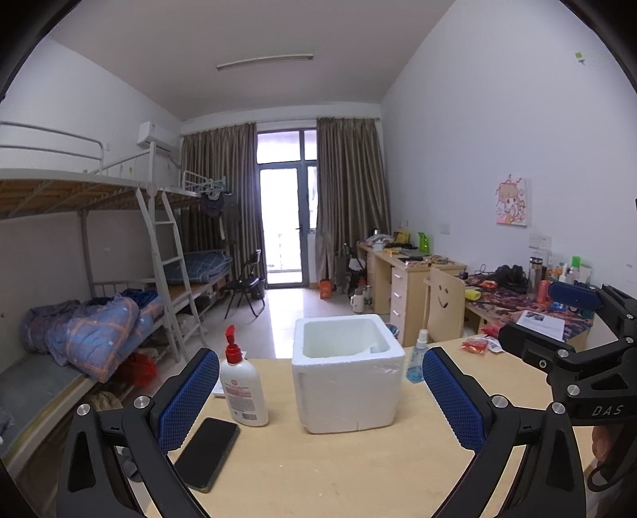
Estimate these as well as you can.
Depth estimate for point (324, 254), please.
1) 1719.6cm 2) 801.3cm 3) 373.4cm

3) 373.4cm

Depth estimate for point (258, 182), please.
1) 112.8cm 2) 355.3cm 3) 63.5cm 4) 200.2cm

2) 355.3cm

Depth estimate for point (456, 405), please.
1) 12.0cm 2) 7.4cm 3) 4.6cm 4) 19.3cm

2) 7.4cm

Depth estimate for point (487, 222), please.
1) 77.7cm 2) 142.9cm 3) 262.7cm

2) 142.9cm

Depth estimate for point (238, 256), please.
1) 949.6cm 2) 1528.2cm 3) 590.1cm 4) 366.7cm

4) 366.7cm

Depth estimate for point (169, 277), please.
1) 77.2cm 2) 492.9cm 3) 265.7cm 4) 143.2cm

3) 265.7cm

